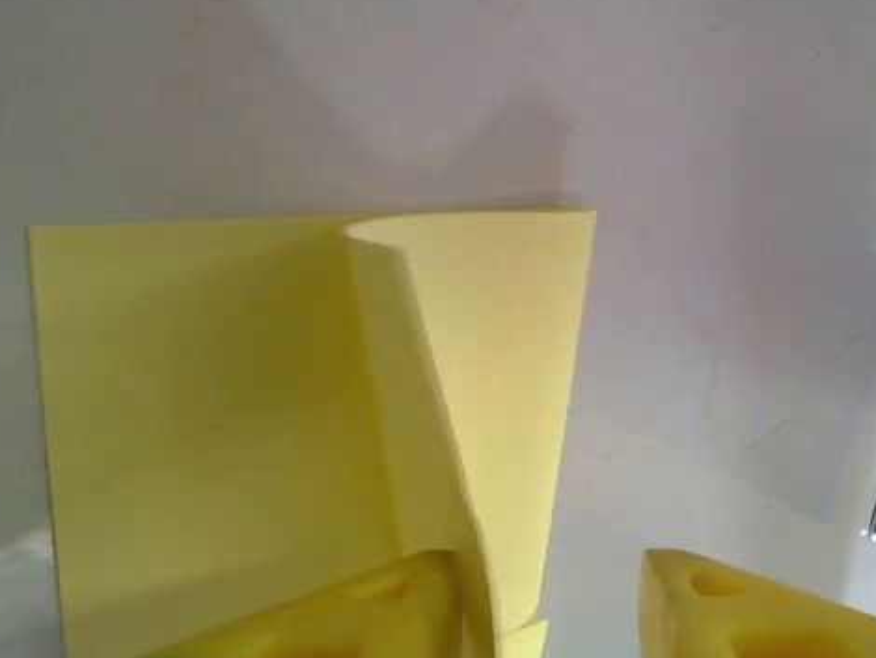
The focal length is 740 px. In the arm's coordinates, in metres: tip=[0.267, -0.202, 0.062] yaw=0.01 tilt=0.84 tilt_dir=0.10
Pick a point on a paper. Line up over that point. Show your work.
Paper: at (295, 403)
Going straight down, the gripper lands at: (340, 453)
Gap right in the image: about -0.006 m
Gap up in the image: about 0.012 m
Image right, in the arm's axes = (cos(yaw), sin(yaw)) = (cos(0.01), sin(0.01)) = (1.000, 0.010)
Image up, in the arm's axes = (-sin(yaw), cos(yaw)) = (-0.010, 1.000)
Move = gap right * image right + gap up * image up = -0.006 * (1.000, 0.010) + 0.012 * (-0.010, 1.000) = (-0.006, 0.012) m
Goal = tip + move = (0.267, -0.202) + (-0.006, 0.012) = (0.261, -0.190) m
Length of the move = sqrt((-0.006)^2 + 0.012^2) = 0.013 m
Lined up before the move (within 0.02 m)? 0.013 < 0.02, so yes
